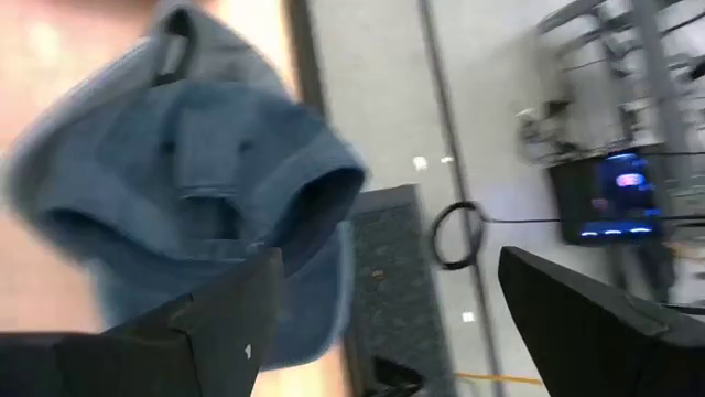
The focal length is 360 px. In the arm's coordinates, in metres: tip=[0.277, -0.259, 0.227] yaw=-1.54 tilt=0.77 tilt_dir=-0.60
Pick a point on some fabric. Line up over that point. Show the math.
Fabric: pixel (184, 172)
Spot straight below the gripper: (234, 276)
Error right in the image ≈ -0.052 m
Error up in the image ≈ 0.068 m
Image right, in the arm's axes = (cos(yaw), sin(yaw)) = (cos(-1.54), sin(-1.54)) = (0.031, -1.000)
Image up, in the arm's axes = (-sin(yaw), cos(yaw)) = (1.000, 0.031)
Move = error right · image right + error up · image up = -0.052 · (0.031, -1.000) + 0.068 · (1.000, 0.031) = (0.066, 0.054) m
Goal = tip + move = (0.277, -0.259) + (0.066, 0.054) = (0.343, -0.205) m
Distance to move = √(0.066² + 0.054²) = 0.085 m
Already lined up (within 0.02 m)? 0.085 ≥ 0.02, so no
